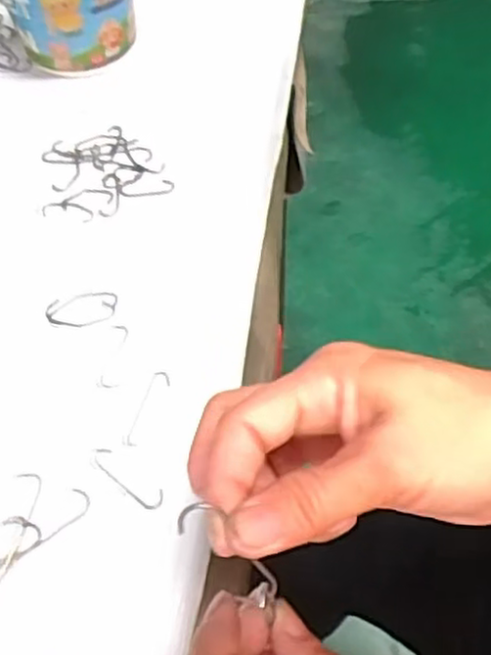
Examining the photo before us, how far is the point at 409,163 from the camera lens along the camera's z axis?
1531mm

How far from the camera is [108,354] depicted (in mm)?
391

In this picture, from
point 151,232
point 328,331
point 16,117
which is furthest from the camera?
point 328,331

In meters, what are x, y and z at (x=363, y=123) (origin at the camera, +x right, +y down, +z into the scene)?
(0.259, -0.446, 1.587)

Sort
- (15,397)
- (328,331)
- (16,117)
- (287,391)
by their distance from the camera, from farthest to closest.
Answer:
(328,331)
(16,117)
(15,397)
(287,391)

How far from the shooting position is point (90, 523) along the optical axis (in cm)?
34.3

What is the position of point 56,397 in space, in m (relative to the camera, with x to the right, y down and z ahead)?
(-0.097, 0.036, 0.378)

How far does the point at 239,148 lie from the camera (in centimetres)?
49.1

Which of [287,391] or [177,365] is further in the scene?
[177,365]

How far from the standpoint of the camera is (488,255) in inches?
54.86

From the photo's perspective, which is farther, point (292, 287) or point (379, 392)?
point (292, 287)

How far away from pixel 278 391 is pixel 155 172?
0.265 m

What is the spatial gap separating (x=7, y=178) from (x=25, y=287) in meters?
0.092

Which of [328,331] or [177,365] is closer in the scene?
[177,365]

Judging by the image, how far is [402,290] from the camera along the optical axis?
4.462 ft

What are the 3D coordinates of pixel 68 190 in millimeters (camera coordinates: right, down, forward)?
(-109, -85, 458)

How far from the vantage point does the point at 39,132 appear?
0.489 meters

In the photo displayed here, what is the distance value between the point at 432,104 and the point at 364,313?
22.77 inches

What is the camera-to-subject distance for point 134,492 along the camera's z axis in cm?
34.8

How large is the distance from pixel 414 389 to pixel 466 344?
1120 mm

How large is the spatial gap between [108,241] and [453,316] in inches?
39.34

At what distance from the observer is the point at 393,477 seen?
0.212 metres

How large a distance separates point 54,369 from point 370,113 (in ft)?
4.507
